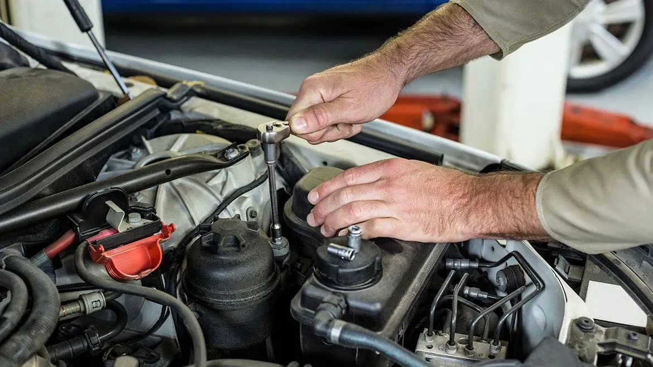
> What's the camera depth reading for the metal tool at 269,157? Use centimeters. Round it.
107cm
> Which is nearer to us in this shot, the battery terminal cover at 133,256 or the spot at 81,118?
the battery terminal cover at 133,256
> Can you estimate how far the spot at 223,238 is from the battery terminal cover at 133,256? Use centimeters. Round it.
10cm
